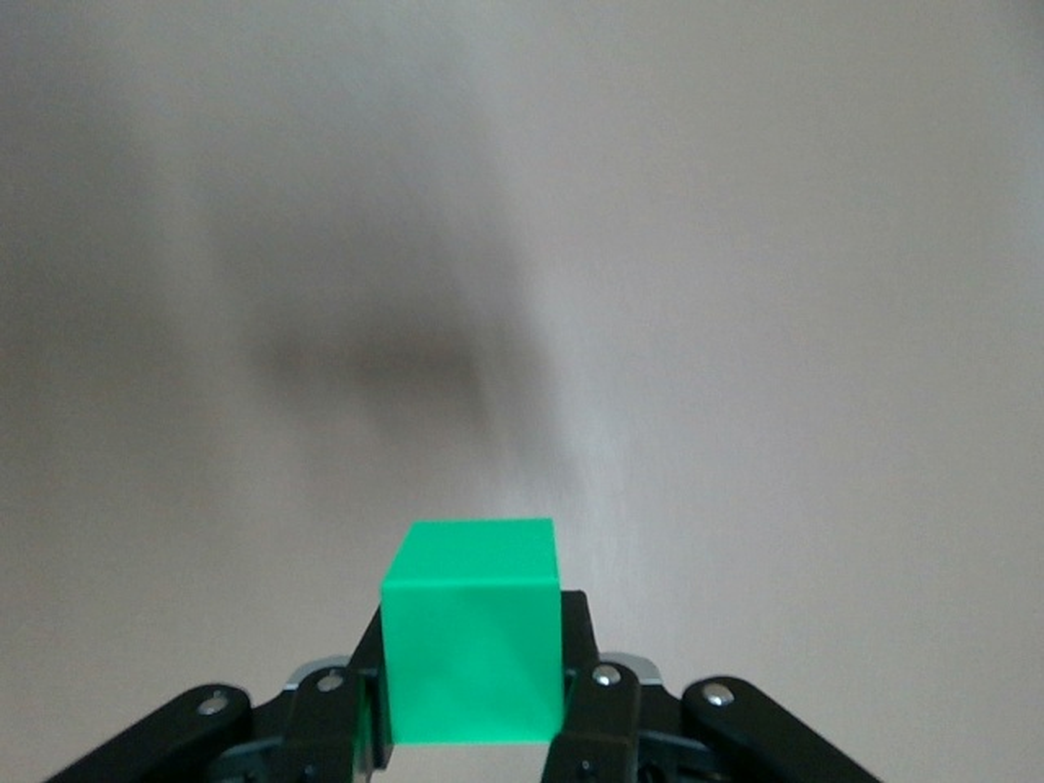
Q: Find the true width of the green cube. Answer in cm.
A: Roughly 3.5 centimetres.
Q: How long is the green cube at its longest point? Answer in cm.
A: Roughly 4.9 centimetres.
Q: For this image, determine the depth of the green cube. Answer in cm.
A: Roughly 12.4 centimetres.
